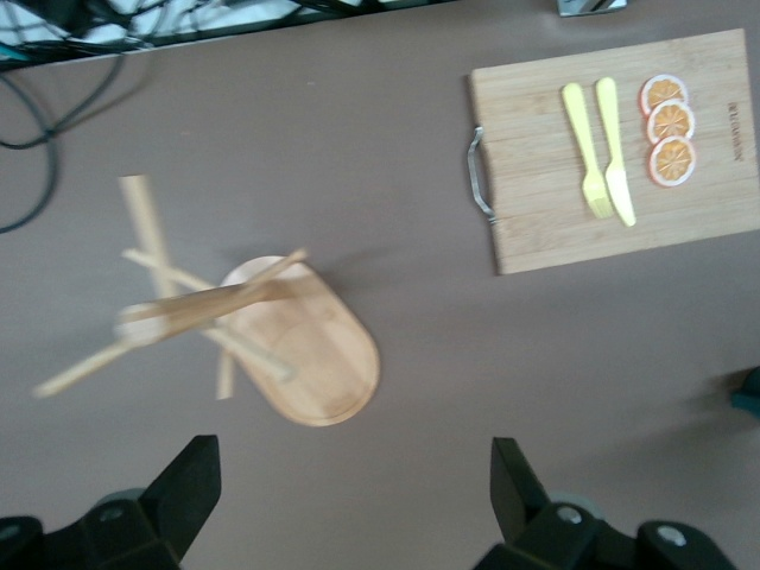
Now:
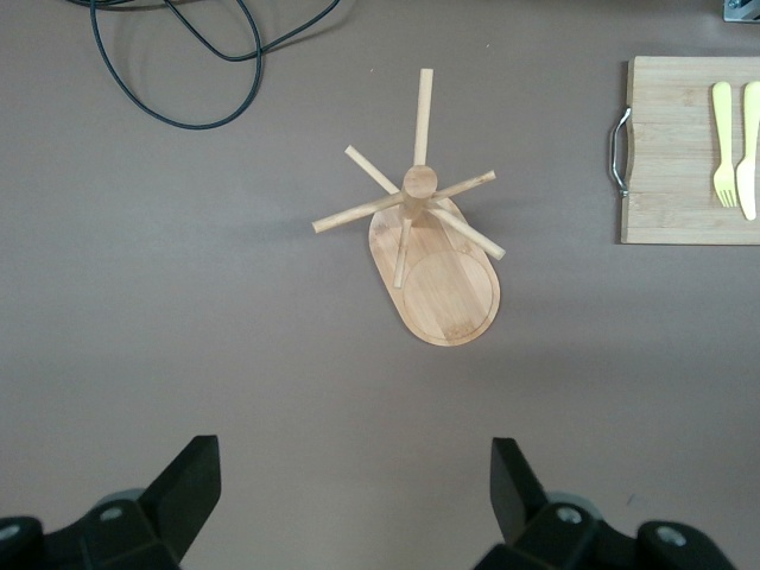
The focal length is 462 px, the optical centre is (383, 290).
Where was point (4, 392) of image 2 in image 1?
out of view
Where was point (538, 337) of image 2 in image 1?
[431, 394]
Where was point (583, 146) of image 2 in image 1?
[439, 176]
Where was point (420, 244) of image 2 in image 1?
[278, 318]
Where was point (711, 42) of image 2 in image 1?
[553, 41]
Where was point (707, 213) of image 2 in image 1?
[584, 226]
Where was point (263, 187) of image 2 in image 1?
[87, 286]
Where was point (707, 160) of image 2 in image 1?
[573, 170]
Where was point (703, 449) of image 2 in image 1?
[631, 477]
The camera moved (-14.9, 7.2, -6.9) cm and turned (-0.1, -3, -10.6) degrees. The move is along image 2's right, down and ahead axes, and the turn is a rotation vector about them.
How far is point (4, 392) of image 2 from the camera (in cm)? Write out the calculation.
In image 1: out of view, so can't triangulate
Estimated depth ≈ 63.6 cm
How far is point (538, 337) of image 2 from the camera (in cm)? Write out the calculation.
In image 1: (431, 394)
Lens distortion: small
Corrected for the turn = (431, 394) rotated by (0.1, 3, 10.6) degrees = (435, 403)
Parallax in x = 435 − 538 = -103 px
Pixels from centre = 435 − 383 = 52 px
Depth = (focal length × move right − pixels from centre × move ahead) ÷ parallax = (462 × (-14.9) − 52 × (-6.9)) ÷ (-103) = (-6883.8 − (-358.8)) ÷ (-103) = -6525 ÷ (-103) = 63.3 cm
